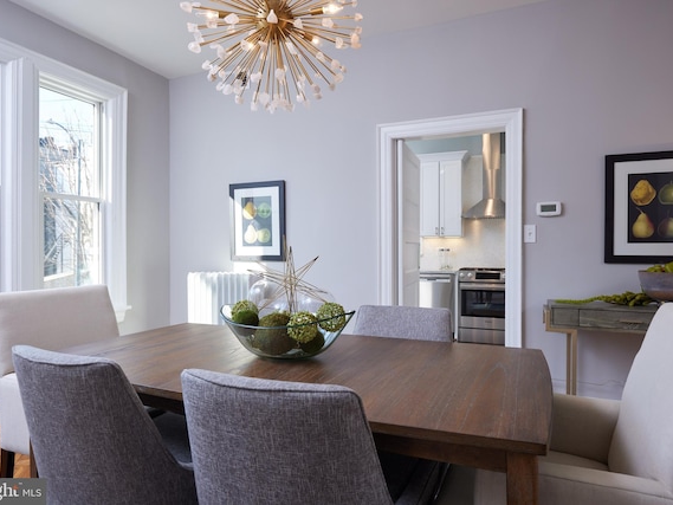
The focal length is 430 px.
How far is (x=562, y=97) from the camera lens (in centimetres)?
275

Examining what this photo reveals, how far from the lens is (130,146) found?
3664 mm

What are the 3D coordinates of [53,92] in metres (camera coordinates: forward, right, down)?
(3.15, -2.05, -1.16)

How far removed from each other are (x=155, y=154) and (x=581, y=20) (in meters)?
3.46

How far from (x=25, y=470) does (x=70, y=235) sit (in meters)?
1.73

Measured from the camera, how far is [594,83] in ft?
8.79

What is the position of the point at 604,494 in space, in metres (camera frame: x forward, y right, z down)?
(0.91, 0.57, 0.52)

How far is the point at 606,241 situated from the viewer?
2650 millimetres

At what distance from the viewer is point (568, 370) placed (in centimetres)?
250

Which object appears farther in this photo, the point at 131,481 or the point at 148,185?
the point at 148,185

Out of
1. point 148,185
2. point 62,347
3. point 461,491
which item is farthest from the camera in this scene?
point 148,185

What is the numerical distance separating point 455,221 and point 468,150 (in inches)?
36.1

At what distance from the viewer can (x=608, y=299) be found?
2501mm

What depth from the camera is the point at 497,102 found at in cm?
290

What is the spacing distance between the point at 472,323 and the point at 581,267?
1.94 metres

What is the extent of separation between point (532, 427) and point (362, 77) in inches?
116

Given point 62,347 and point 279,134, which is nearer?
point 62,347

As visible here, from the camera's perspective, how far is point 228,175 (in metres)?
3.82

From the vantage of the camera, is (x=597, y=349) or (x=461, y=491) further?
(x=597, y=349)

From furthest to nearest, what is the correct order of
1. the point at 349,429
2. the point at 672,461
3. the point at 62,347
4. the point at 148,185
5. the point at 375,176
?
the point at 148,185 > the point at 375,176 > the point at 62,347 > the point at 672,461 > the point at 349,429

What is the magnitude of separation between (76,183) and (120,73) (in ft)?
3.26

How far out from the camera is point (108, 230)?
138 inches

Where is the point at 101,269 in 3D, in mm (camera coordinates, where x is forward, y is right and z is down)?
(3489, -1894, 133)
